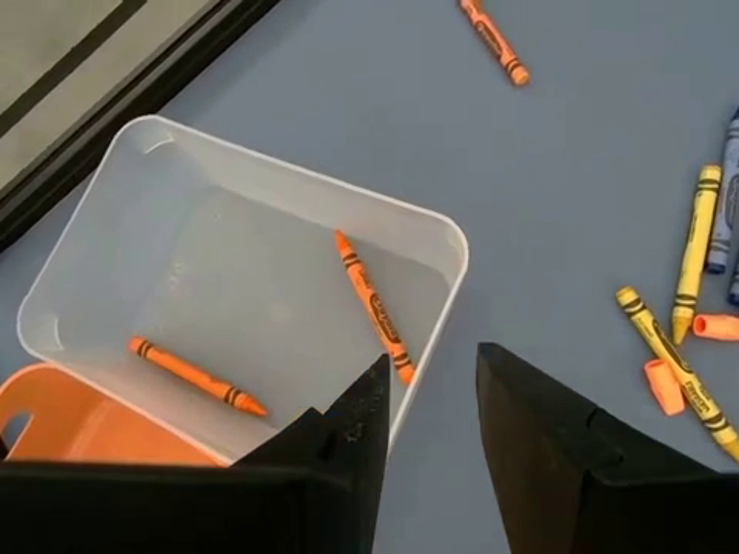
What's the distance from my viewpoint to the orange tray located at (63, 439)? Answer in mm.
Roughly 271mm
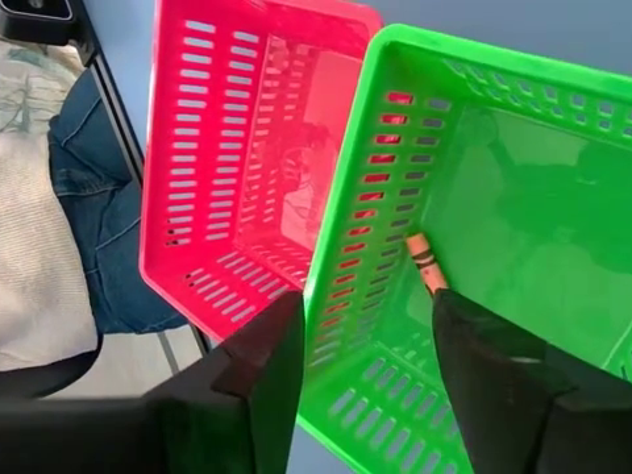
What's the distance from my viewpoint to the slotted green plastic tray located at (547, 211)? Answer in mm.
Roughly 154mm
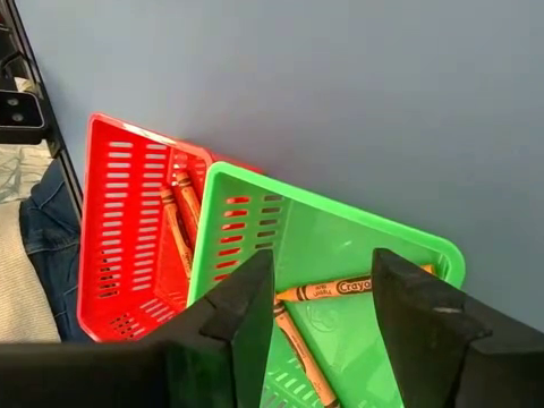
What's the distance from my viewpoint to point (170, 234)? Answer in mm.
Roughly 285mm
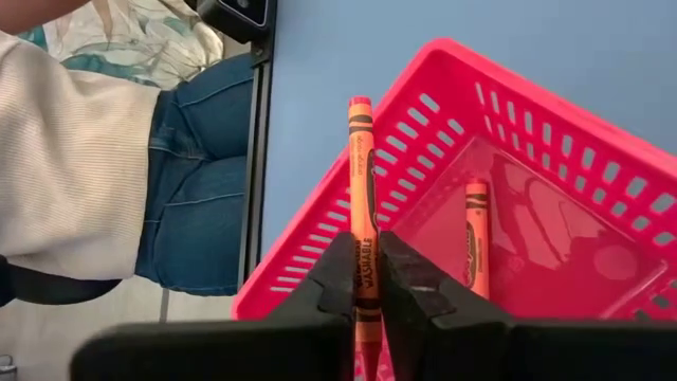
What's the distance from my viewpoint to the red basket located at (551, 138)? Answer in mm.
Roughly 110mm
